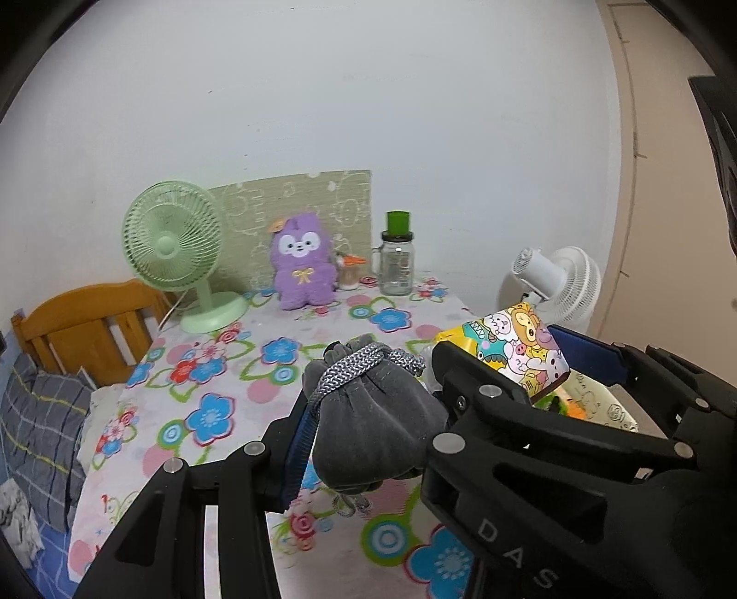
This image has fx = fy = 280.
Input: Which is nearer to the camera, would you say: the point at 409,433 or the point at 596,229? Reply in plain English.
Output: Looks like the point at 409,433.
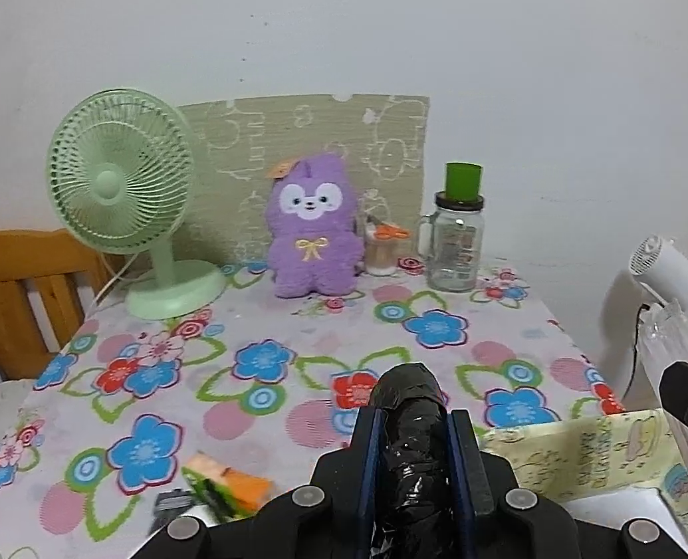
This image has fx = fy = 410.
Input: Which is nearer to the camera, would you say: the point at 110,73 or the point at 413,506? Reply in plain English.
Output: Looks like the point at 413,506.
